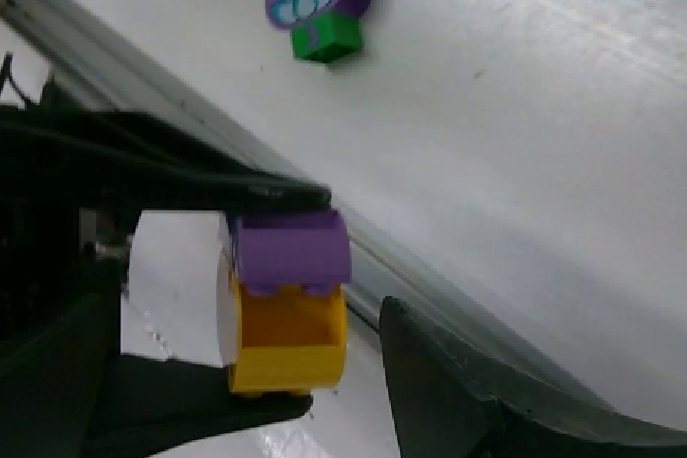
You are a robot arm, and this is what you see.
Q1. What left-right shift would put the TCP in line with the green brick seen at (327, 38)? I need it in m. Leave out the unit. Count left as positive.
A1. -0.041

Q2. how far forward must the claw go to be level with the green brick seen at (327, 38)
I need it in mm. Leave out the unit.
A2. 232

